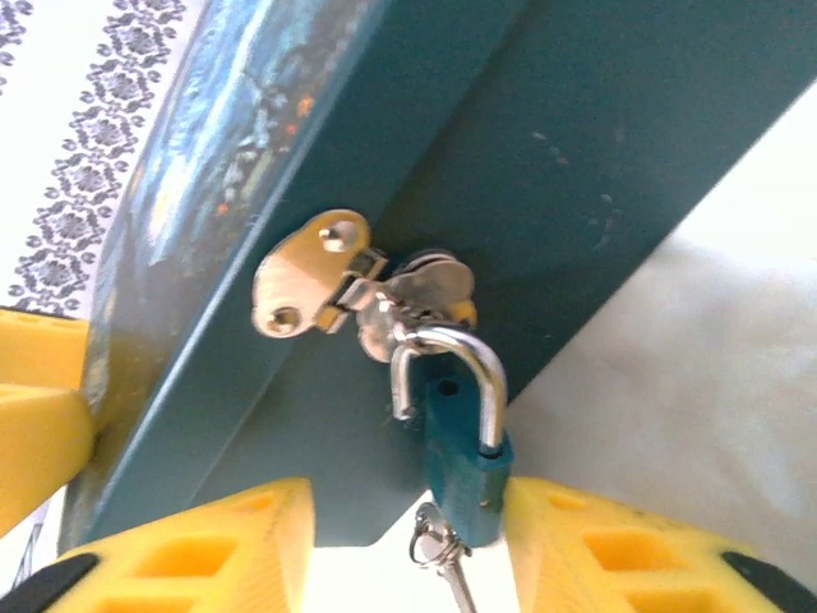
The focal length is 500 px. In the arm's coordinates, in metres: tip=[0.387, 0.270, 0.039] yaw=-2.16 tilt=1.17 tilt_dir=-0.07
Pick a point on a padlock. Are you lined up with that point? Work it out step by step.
Padlock: at (469, 452)
Going straight down, the gripper lands at: (442, 504)
Offset right in the picture ≈ 0.014 m
Offset up in the picture ≈ 0.007 m
Picture right, in the arm's axes = (cos(yaw), sin(yaw)) = (cos(-2.16), sin(-2.16)) = (-0.556, -0.831)
Picture up, in the arm's axes = (-sin(yaw), cos(yaw)) = (0.831, -0.556)
Move = offset right * picture right + offset up * picture up = 0.014 * (-0.556, -0.831) + 0.007 * (0.831, -0.556) = (-0.002, -0.016) m
Goal = tip + move = (0.387, 0.270) + (-0.002, -0.016) = (0.385, 0.254) m
Distance to move = sqrt((-0.002)^2 + (-0.016)^2) = 0.016 m
Lined up (within 0.02 m)? 0.016 < 0.02, so yes
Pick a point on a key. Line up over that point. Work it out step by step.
Key: at (435, 539)
Going straight down, the gripper lands at: (442, 504)
Offset right in the picture ≈ -0.022 m
Offset up in the picture ≈ -0.005 m
Picture right, in the arm's axes = (cos(yaw), sin(yaw)) = (cos(-2.16), sin(-2.16)) = (-0.556, -0.831)
Picture up, in the arm's axes = (-sin(yaw), cos(yaw)) = (0.831, -0.556)
Move = offset right * picture right + offset up * picture up = -0.022 * (-0.556, -0.831) + (-0.005) * (0.831, -0.556) = (0.008, 0.021) m
Goal = tip + move = (0.387, 0.270) + (0.008, 0.021) = (0.395, 0.291) m
Distance to move = sqrt(0.008^2 + 0.021^2) = 0.022 m
Lined up before the move (within 0.02 m)? 0.022 >= 0.02, so no
